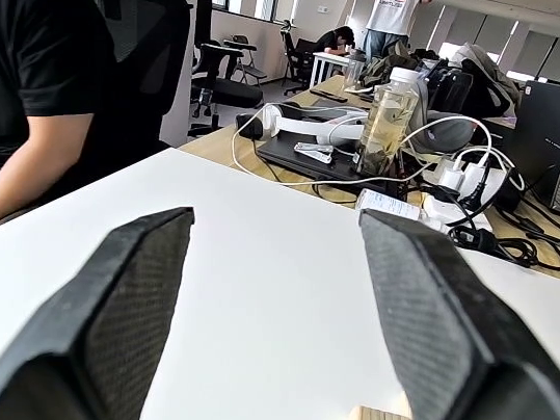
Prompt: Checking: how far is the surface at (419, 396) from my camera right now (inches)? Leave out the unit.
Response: 2.5

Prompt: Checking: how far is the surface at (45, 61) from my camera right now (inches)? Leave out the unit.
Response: 22.1

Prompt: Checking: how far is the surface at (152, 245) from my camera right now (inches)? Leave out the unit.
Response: 2.8

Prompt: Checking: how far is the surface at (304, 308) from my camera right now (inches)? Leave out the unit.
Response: 12.0

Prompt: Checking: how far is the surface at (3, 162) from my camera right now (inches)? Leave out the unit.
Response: 25.5

